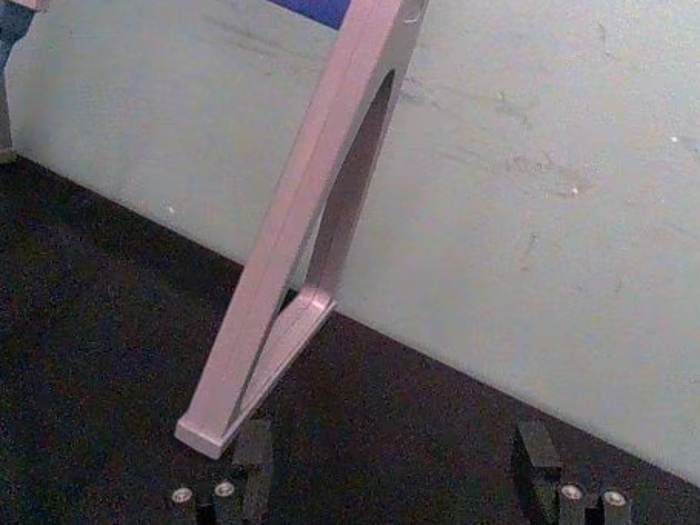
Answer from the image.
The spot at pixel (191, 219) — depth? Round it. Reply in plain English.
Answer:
Looking through the camera, the spot at pixel (191, 219) is about 47 centimetres away.
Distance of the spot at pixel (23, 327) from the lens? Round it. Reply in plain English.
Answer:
The distance from the camera to the spot at pixel (23, 327) is 33 centimetres.
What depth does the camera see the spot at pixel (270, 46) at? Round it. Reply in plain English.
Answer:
The camera is separated from the spot at pixel (270, 46) by 41 centimetres.
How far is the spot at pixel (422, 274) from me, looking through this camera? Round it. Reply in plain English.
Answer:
The spot at pixel (422, 274) has a depth from the camera of 43 centimetres.
